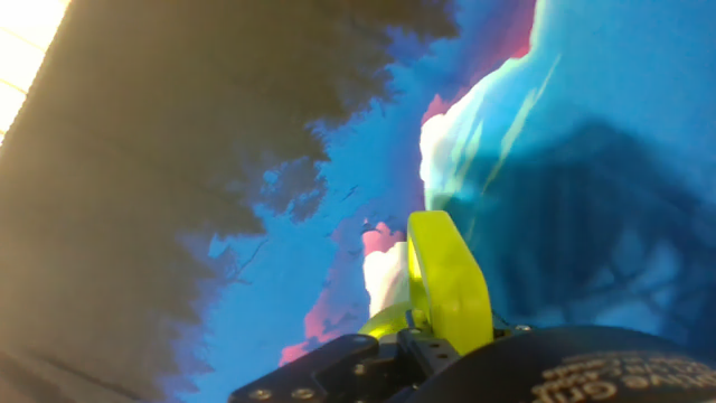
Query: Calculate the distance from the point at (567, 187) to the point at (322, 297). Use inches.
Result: 11.3 inches
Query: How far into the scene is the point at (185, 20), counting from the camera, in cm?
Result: 50.5 centimeters
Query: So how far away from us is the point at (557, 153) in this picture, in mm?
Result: 546 millimeters
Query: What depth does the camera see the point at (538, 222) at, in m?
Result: 0.546 meters
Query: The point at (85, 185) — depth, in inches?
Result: 19.6 inches
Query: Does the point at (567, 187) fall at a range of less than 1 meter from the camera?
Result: yes
